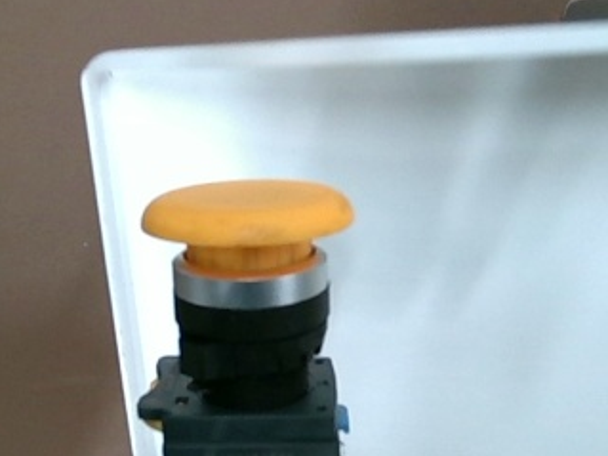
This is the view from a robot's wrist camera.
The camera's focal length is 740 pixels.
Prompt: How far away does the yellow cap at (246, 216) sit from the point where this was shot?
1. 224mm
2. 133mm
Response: 2.

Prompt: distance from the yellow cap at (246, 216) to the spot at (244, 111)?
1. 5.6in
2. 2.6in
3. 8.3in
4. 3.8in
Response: 4.

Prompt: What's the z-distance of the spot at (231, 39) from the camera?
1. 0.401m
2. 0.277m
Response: 1.

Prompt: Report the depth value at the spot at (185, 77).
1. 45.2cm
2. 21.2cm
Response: 2.

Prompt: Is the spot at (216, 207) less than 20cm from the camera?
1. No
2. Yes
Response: 2.

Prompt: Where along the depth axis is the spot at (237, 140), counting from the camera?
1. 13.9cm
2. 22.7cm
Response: 2.

